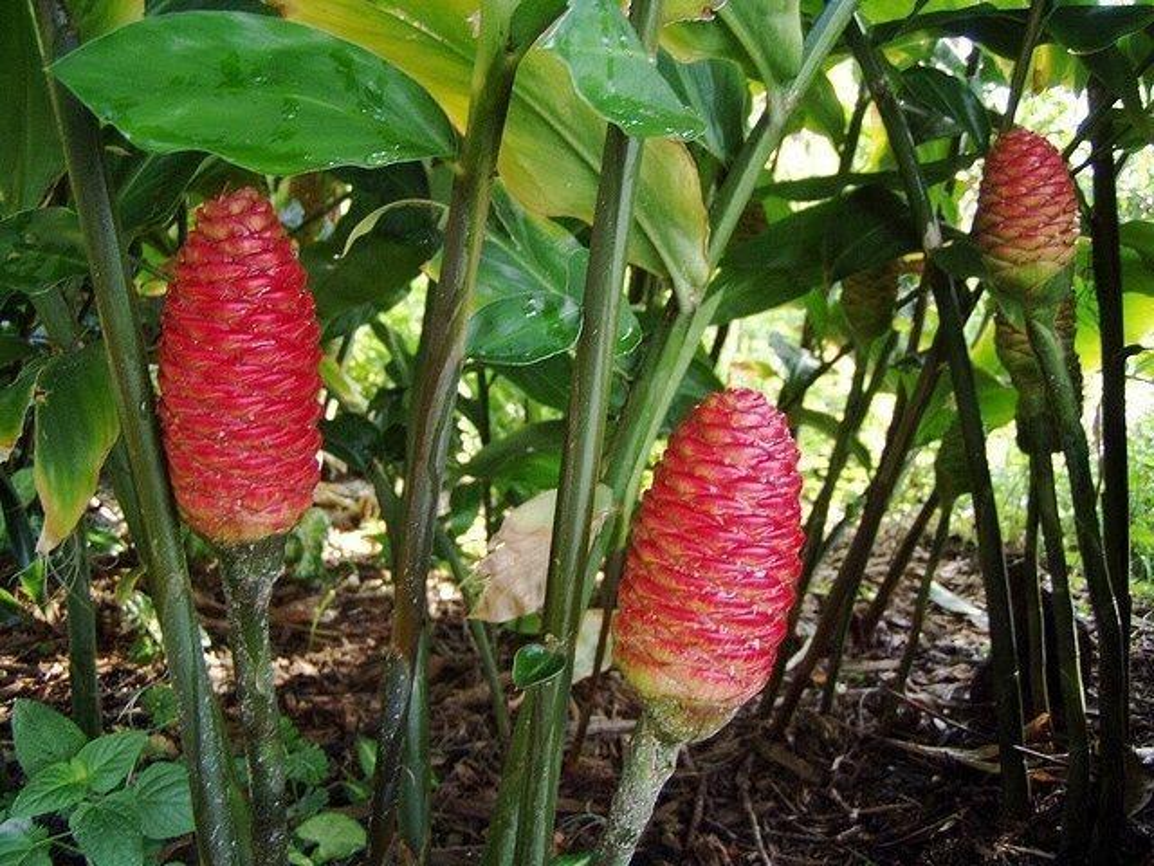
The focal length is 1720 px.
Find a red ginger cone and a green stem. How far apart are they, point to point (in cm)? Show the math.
Red ginger cone: pixel (240, 374), depth ≈ 57.0 cm
Green stem: pixel (970, 435), depth ≈ 79.8 cm
Gap in the image plane ≈ 29.5 cm
Depth gap = 79.8 − 57.0 = 22.8 cm
Distance = √(gap in the image plane² + depth gap²) = √(29.5² + 22.8²) = 37.3 cm
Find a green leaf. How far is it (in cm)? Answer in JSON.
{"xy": [269, 85], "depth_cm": 54.0}
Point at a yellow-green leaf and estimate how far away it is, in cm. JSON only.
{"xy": [71, 437], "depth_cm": 66.0}
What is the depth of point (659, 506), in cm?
54.8
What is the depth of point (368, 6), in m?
0.595
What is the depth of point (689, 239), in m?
0.617
